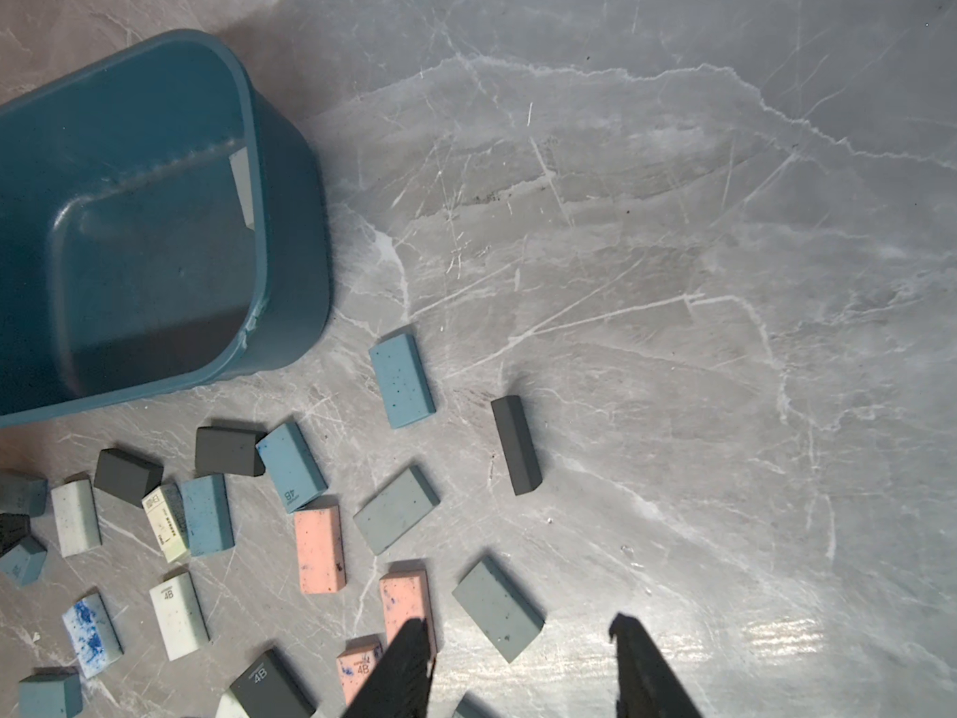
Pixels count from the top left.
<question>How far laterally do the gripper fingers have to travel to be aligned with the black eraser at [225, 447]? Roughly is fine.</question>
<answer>left: 7 inches</answer>
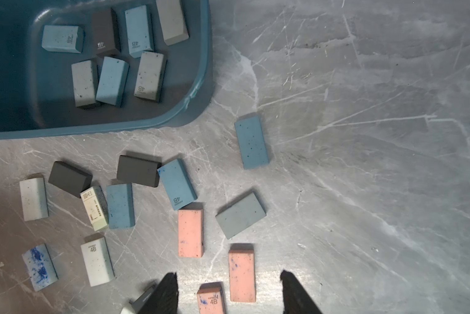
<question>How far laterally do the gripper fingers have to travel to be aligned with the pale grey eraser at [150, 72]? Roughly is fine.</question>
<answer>left: 3 inches</answer>
